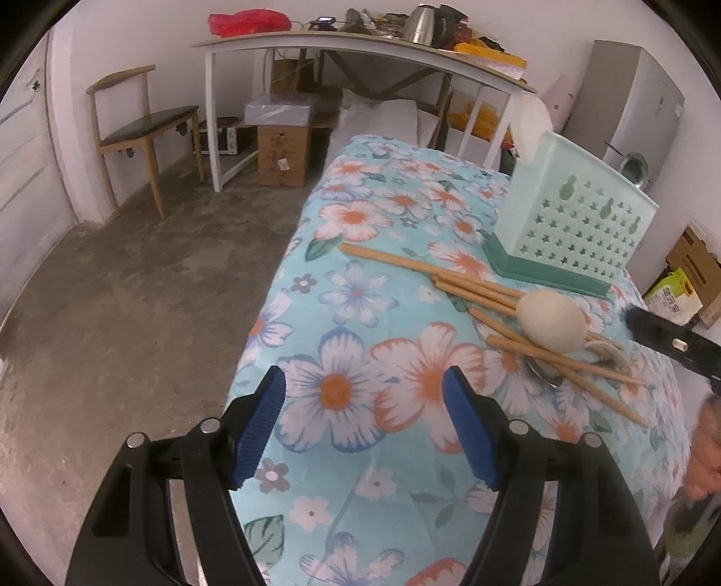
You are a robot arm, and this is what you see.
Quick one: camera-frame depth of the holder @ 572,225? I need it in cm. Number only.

19.4

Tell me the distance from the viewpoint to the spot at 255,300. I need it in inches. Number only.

30.0

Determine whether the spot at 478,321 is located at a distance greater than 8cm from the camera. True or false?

true

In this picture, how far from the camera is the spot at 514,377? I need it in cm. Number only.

15.4

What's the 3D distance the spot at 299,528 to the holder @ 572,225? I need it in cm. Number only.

29.9

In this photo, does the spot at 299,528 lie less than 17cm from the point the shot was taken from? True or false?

true

